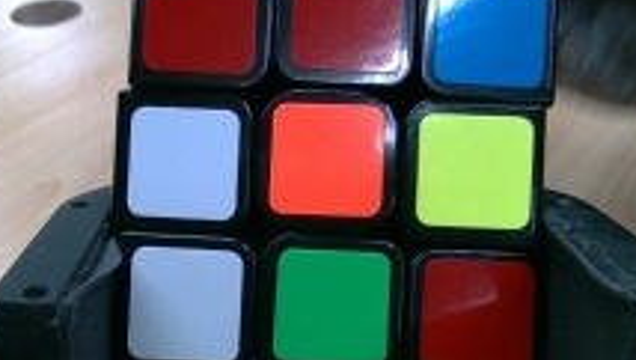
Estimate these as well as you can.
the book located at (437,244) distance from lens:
no book in this image
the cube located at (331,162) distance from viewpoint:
3 inches
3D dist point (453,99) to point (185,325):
2 inches
